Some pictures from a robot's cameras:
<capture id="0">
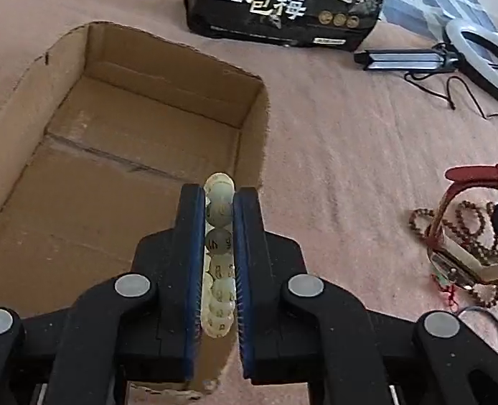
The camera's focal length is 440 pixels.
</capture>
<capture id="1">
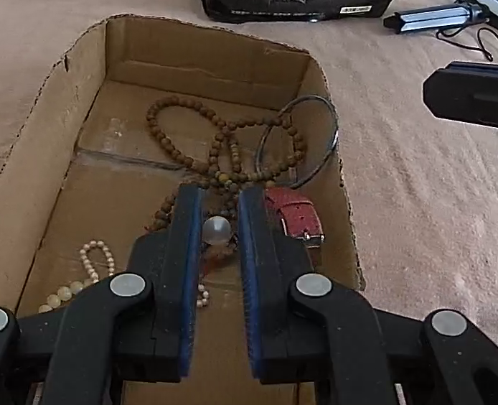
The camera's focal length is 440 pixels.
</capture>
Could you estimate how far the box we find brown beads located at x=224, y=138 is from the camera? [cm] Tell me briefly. Roughly 31.6 cm from the viewpoint.
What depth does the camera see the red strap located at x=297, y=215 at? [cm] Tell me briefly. Approximately 22.5 cm.
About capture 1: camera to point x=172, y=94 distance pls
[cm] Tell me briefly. Around 33.7 cm.
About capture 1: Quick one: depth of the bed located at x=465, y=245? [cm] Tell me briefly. Depth: 30.8 cm.
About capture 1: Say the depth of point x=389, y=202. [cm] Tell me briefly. Looks like 32.1 cm.
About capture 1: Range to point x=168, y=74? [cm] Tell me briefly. It's roughly 32.8 cm from the lens.
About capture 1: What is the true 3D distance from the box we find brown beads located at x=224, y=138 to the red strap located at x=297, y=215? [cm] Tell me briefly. Straight line: 11.3 cm.
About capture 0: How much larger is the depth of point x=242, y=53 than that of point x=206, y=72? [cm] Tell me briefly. Estimated 11.6 cm.
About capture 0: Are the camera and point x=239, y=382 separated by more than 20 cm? yep
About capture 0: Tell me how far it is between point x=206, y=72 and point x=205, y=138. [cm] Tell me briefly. They're about 5.6 cm apart.
